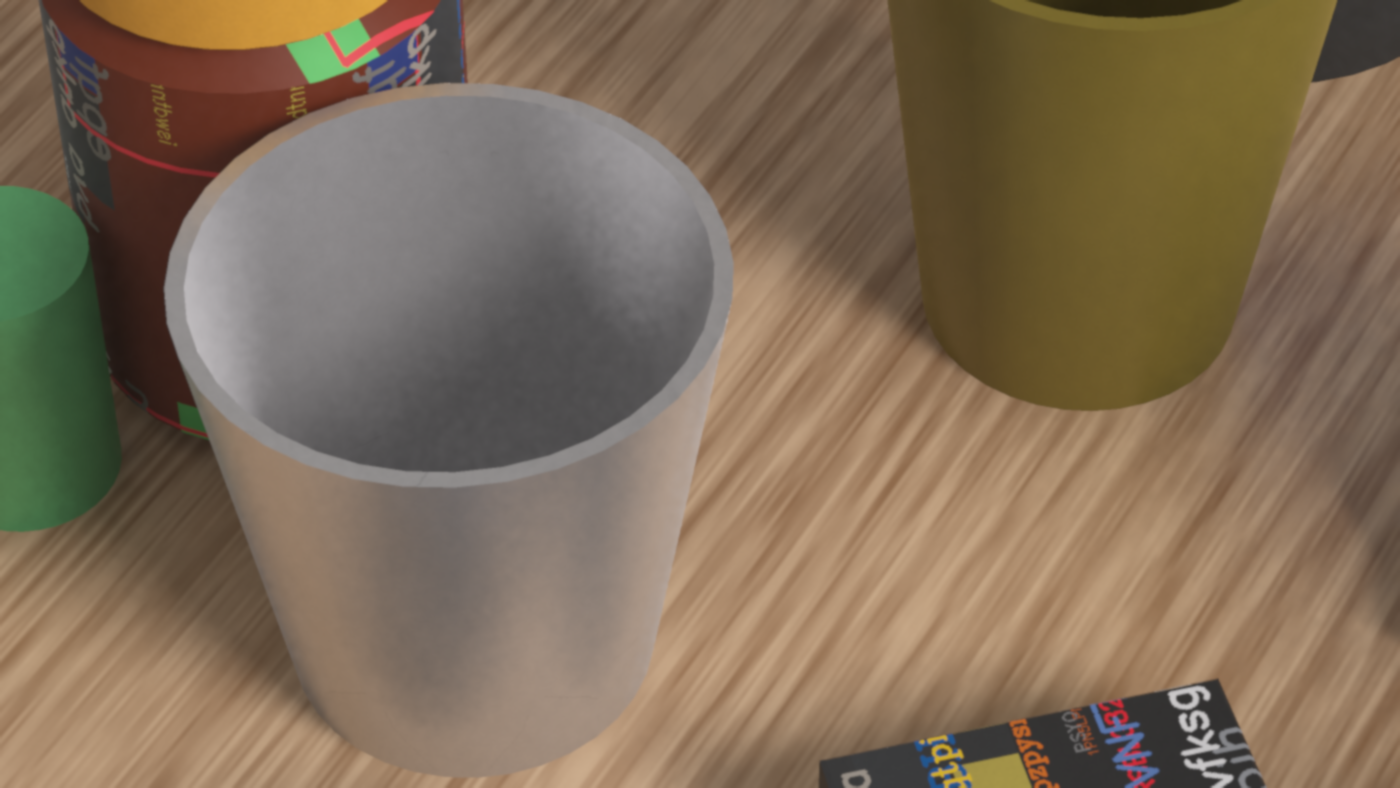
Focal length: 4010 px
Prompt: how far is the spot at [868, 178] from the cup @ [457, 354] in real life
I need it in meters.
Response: 0.113

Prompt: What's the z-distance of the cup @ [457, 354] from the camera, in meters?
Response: 0.682

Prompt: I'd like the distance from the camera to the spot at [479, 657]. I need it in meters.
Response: 0.633

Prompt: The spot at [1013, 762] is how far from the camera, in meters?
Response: 0.631

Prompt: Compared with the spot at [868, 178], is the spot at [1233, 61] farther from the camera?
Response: Nope

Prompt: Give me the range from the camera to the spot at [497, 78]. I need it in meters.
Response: 0.781

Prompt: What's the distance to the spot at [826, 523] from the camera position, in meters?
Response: 0.702

